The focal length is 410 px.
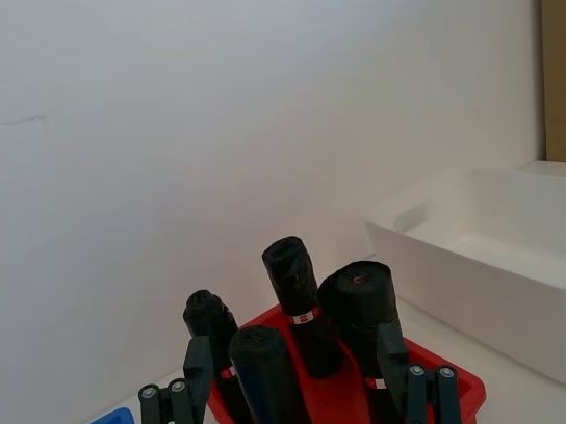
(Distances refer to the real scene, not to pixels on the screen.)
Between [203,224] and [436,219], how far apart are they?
0.341 meters

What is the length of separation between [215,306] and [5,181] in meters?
0.253

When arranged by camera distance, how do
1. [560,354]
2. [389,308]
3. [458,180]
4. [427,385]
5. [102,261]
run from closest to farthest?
[427,385] → [389,308] → [560,354] → [102,261] → [458,180]

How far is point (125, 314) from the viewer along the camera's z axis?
0.492 meters

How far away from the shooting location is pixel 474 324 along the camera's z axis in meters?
0.429

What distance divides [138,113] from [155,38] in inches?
3.38

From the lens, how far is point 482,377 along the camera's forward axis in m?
0.402

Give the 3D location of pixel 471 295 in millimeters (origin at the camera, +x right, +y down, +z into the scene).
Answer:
(188, 83, 410)

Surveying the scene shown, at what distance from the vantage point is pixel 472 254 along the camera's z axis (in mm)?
590

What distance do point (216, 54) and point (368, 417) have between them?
431 millimetres

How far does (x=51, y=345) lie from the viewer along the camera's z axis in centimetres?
45.6

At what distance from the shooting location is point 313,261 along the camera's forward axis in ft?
2.031

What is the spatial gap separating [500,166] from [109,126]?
2.343 ft

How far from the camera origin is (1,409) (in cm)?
44.2

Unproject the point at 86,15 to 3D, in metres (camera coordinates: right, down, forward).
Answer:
(-0.204, -0.205, 0.418)

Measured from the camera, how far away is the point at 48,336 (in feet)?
1.484

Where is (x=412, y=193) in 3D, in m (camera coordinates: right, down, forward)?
(0.186, -0.026, 0.591)

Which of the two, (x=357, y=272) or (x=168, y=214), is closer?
(x=357, y=272)

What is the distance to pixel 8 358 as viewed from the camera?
436mm

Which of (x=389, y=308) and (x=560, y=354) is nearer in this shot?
(x=389, y=308)

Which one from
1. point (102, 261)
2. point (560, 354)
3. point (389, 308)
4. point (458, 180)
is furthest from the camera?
point (458, 180)

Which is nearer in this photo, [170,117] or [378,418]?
[378,418]

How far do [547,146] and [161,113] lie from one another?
2.497ft
